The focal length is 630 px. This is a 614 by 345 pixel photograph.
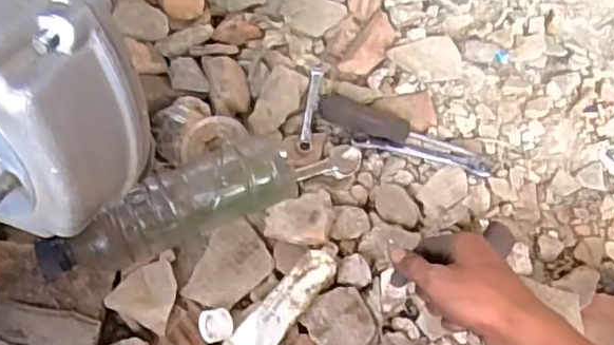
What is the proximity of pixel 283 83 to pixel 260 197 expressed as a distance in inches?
5.77

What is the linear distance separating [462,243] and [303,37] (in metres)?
0.317

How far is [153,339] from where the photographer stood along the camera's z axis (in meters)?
0.532

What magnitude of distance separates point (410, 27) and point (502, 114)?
0.457 feet

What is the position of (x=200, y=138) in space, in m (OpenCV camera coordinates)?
(-0.099, -0.030, 0.602)

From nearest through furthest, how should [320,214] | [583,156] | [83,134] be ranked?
[83,134] < [320,214] < [583,156]

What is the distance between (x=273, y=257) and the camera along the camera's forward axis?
0.578m

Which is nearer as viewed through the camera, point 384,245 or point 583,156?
point 384,245

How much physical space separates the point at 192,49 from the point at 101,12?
41.5cm

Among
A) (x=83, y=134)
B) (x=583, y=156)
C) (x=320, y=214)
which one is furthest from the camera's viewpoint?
(x=583, y=156)

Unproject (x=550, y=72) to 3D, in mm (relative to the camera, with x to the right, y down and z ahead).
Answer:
(260, -105, 688)

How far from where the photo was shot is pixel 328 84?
26.32 inches

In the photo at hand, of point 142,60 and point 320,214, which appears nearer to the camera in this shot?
point 320,214

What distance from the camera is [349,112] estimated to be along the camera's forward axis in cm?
62.7

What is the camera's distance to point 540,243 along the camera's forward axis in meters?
0.604

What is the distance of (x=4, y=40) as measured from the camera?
240mm

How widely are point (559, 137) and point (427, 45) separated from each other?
6.64 inches

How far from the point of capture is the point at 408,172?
62.9 centimetres

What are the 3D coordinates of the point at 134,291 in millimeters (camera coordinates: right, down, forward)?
(-148, 103, 536)

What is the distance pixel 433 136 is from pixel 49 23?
46.2cm

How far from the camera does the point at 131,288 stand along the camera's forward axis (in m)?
0.538

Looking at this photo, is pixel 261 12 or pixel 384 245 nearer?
pixel 384 245

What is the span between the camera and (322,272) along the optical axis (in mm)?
540
